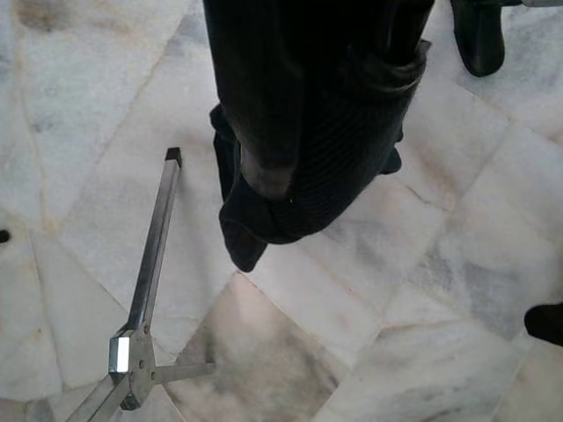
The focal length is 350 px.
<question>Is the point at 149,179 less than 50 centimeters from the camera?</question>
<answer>no</answer>
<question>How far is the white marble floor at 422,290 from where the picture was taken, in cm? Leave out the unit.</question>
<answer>67.0</answer>
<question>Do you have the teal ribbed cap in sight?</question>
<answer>no</answer>
